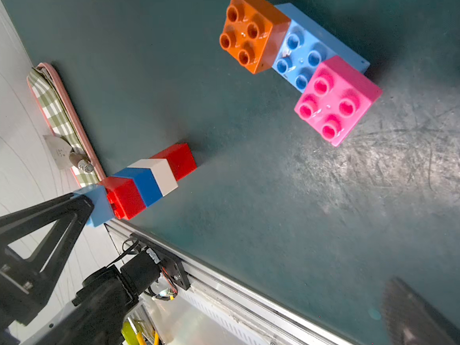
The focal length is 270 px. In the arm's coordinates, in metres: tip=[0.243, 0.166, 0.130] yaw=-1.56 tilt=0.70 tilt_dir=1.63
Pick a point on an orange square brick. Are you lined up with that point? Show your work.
Orange square brick: at (255, 29)
Where the gripper would land if lowered vertically: (365, 156)
Error right in the picture ≈ -0.063 m
Error up in the picture ≈ 0.073 m
Picture right, in the arm's axes = (cos(yaw), sin(yaw)) = (cos(-1.56), sin(-1.56)) = (0.011, -1.000)
Picture up, in the arm's axes = (-sin(yaw), cos(yaw)) = (1.000, 0.011)
Move = error right · picture right + error up · picture up = -0.063 · (0.011, -1.000) + 0.073 · (1.000, 0.011) = (0.072, 0.064) m
New position = tip + move = (0.243, 0.166) + (0.072, 0.064) = (0.315, 0.230) m
Distance to move = √(0.072² + 0.064²) = 0.096 m
Lined up (within 0.02 m)? 0.096 ≥ 0.02, so no
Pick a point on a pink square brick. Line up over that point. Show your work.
Pink square brick: at (339, 94)
Where the gripper would land if lowered vertically: (365, 156)
Error right in the picture ≈ -0.009 m
Error up in the picture ≈ 0.048 m
Picture right, in the arm's axes = (cos(yaw), sin(yaw)) = (cos(-1.56), sin(-1.56)) = (0.011, -1.000)
Picture up, in the arm's axes = (-sin(yaw), cos(yaw)) = (1.000, 0.011)
Move = error right · picture right + error up · picture up = -0.009 · (0.011, -1.000) + 0.048 · (1.000, 0.011) = (0.048, 0.010) m
New position = tip + move = (0.243, 0.166) + (0.048, 0.010) = (0.291, 0.176) m
Distance to move = √(0.048² + 0.010²) = 0.049 m
Already lined up (within 0.02 m)? 0.049 ≥ 0.02, so no
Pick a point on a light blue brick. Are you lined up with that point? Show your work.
Light blue brick: at (310, 46)
Where the gripper would land if lowered vertically: (365, 156)
Error right in the picture ≈ -0.037 m
Error up in the picture ≈ 0.064 m
Picture right, in the arm's axes = (cos(yaw), sin(yaw)) = (cos(-1.56), sin(-1.56)) = (0.011, -1.000)
Picture up, in the arm's axes = (-sin(yaw), cos(yaw)) = (1.000, 0.011)
Move = error right · picture right + error up · picture up = -0.037 · (0.011, -1.000) + 0.064 · (1.000, 0.011) = (0.064, 0.038) m
New position = tip + move = (0.243, 0.166) + (0.064, 0.038) = (0.307, 0.204) m
Distance to move = √(0.064² + 0.038²) = 0.074 m
Lined up (within 0.02 m)? 0.074 ≥ 0.02, so no
